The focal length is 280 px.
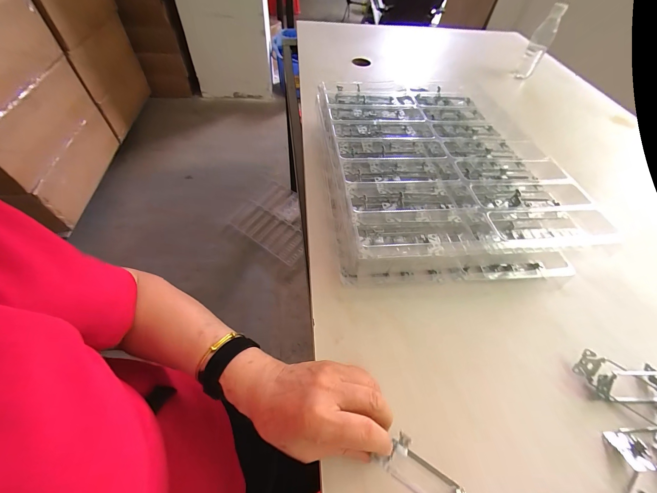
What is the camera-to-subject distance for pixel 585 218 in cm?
36.9

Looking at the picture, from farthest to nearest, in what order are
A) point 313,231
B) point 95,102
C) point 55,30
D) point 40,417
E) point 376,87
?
1. point 95,102
2. point 55,30
3. point 376,87
4. point 313,231
5. point 40,417

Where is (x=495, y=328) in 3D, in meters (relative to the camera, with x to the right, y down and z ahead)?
(0.218, 0.107, 0.361)

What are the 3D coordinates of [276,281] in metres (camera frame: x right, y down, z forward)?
(-0.225, 0.150, 1.191)

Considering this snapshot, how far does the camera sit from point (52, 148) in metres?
1.23

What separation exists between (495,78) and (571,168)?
376 mm

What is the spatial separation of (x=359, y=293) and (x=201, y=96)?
2.25 m

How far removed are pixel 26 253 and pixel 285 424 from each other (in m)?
0.24

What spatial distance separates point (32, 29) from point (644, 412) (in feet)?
6.52

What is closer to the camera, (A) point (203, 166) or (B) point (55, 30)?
(B) point (55, 30)

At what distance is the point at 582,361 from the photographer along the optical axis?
0.33m

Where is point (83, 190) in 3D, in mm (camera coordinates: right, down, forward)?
(-1176, -267, 1322)

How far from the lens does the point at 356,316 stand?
14.04 inches

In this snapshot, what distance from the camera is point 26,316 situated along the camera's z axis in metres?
0.17

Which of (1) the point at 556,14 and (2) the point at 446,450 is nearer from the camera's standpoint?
(2) the point at 446,450

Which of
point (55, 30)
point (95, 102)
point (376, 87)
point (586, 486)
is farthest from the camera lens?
point (95, 102)

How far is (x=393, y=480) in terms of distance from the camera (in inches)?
10.30

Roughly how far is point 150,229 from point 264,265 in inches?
23.99

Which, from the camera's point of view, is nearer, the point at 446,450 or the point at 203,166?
the point at 446,450

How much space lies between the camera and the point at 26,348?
0.531ft

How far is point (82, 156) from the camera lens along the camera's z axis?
1.30 metres

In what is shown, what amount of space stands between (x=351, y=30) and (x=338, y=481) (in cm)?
133.6

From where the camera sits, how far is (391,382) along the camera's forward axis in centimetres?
31.7
